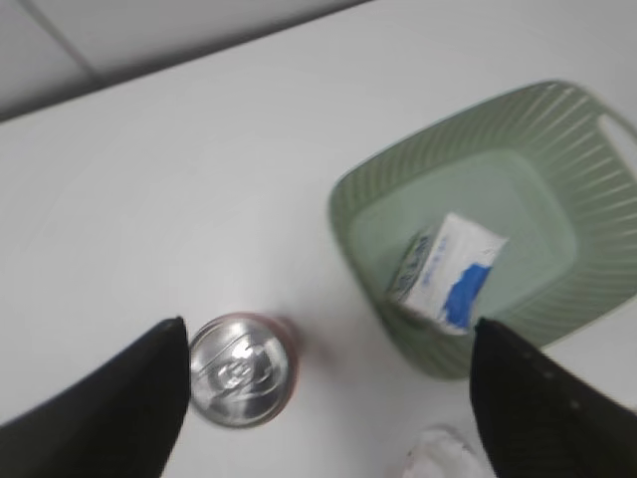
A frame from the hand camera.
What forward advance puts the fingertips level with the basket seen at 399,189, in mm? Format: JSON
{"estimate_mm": 312}
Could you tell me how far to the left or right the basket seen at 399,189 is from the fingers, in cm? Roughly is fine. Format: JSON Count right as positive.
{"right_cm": 7}
